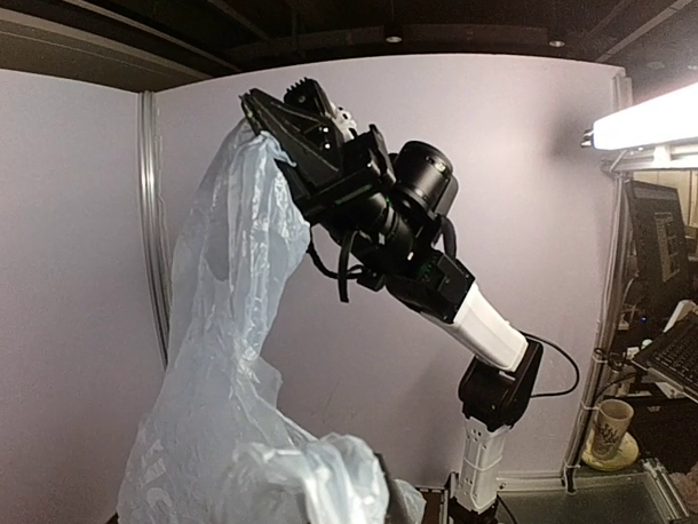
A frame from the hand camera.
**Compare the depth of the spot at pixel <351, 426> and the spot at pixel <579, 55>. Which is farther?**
spot at pixel <579, 55>

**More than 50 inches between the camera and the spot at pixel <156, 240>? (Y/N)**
N

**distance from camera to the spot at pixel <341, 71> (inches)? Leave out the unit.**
27.1

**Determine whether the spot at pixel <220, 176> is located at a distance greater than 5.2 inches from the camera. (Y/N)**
Y

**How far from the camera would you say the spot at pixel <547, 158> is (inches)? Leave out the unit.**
24.8

